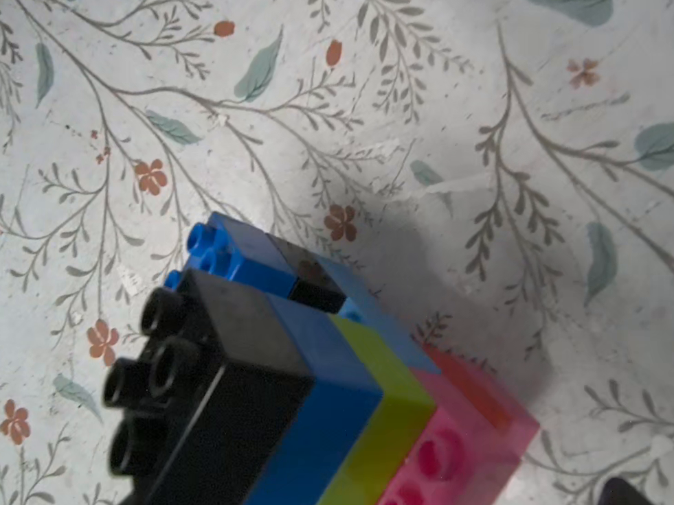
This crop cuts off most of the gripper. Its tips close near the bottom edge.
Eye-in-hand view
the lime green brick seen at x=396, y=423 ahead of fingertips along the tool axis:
1.3 centimetres
